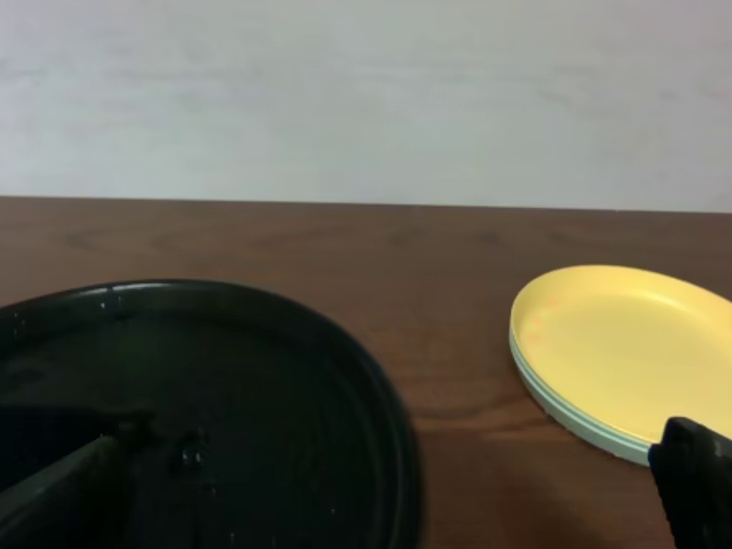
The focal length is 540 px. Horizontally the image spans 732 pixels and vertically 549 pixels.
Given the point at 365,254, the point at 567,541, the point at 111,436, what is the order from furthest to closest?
the point at 365,254 > the point at 111,436 > the point at 567,541

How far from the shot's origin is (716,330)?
379 millimetres

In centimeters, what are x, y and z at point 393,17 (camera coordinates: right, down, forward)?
(2.7, -25.0, 51.8)

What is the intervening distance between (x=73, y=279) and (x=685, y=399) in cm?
48.4

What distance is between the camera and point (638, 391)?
0.336m

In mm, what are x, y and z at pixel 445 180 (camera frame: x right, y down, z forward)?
(90, -105, 596)

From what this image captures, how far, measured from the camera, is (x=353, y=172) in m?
0.598

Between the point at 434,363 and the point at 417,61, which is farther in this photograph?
the point at 417,61

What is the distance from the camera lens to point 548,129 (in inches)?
22.07

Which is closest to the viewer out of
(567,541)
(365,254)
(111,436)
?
(567,541)

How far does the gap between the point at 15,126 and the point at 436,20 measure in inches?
18.45

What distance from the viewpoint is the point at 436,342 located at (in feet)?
1.285

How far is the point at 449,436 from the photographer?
315 millimetres

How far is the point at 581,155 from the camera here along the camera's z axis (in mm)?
573

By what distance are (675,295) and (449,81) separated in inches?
11.72

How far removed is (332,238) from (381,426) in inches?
10.36

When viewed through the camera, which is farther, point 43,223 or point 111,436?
point 43,223

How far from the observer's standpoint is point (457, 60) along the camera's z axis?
533 mm

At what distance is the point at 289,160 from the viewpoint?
23.45 inches

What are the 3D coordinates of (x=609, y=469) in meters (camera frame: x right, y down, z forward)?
(0.135, 0.108, 0.292)

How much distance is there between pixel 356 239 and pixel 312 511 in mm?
309

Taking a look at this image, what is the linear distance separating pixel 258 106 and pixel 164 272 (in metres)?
0.207

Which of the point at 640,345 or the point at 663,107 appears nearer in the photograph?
the point at 640,345
